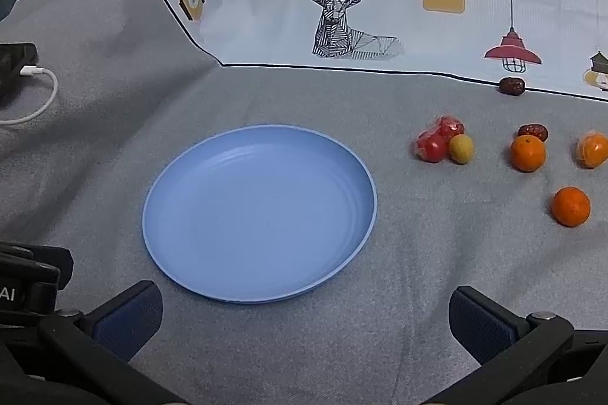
Q1. Say someone nudges the grey cloth seen at 66,178 straight away from the middle of the picture. Would it slide right or left?
A1. left

Q2. Hooking the orange seen at 571,207 and towing it rightward across the picture would take it which way, away from the centre or toward the centre?
A2. away from the centre

Q3. If you flipped this picture across its horizontal axis, on which side of the orange seen at 571,207 would the red fruit seen at 430,147 be: right or left?
A3. left

